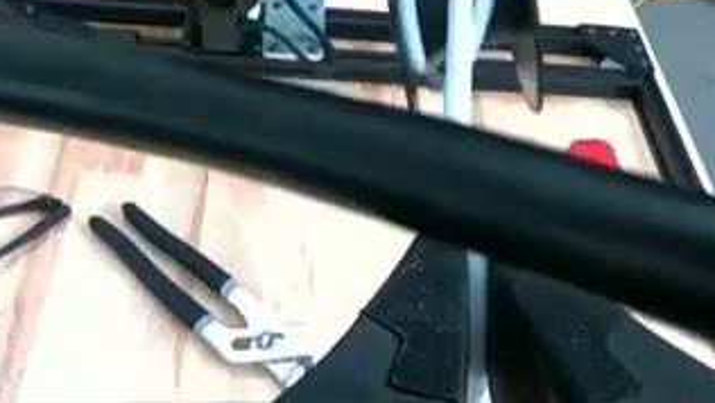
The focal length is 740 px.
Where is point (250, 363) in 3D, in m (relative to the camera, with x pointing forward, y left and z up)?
(0.451, 0.063, -0.095)

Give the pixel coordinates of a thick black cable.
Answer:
(345,182)

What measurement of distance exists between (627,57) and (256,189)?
0.36 metres

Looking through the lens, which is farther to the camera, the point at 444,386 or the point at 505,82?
the point at 505,82

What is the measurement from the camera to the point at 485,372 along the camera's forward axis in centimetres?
9.2

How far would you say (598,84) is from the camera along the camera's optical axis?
628 millimetres

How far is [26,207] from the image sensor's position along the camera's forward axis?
0.50 metres

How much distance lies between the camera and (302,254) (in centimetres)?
50.7

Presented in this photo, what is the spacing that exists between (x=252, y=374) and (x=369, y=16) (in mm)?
336

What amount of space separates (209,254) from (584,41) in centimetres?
38.8

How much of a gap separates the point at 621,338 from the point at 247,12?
22.02 inches

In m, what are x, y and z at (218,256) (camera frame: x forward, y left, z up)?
(0.499, 0.091, -0.036)

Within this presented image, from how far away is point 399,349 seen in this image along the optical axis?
0.224 ft

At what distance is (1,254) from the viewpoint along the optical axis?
0.48 meters

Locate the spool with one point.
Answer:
[471,1]

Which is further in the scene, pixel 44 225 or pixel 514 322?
pixel 44 225

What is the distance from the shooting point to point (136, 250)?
487 mm

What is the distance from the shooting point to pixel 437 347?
68 mm
